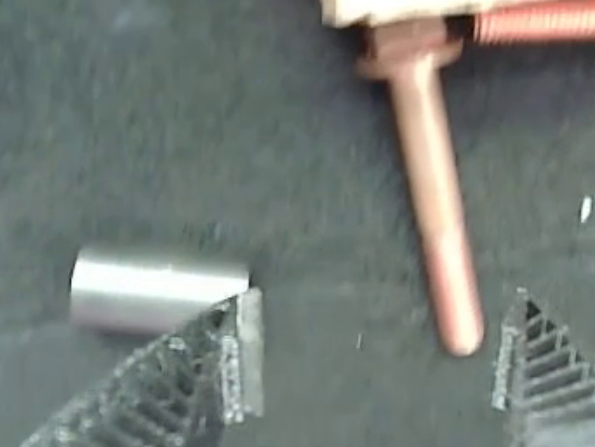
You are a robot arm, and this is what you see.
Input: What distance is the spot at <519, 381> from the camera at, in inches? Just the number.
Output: 4.3
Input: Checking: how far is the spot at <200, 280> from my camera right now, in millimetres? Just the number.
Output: 148
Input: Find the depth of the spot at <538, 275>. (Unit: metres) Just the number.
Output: 0.156
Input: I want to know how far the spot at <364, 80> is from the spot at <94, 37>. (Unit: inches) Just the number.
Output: 2.0
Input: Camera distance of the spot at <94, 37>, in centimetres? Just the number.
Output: 14.5
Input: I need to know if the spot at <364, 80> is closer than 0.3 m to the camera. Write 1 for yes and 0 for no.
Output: 1
